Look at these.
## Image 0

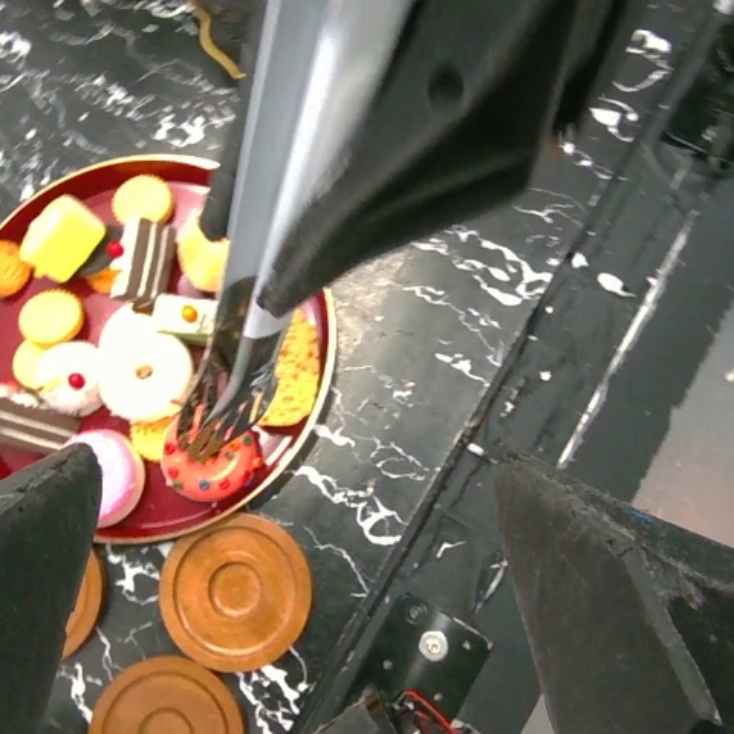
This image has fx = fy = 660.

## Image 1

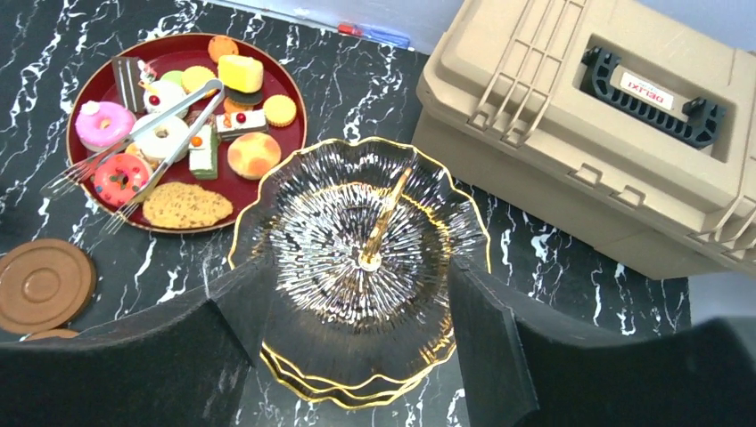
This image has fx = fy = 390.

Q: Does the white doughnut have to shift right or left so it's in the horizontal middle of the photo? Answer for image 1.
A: right
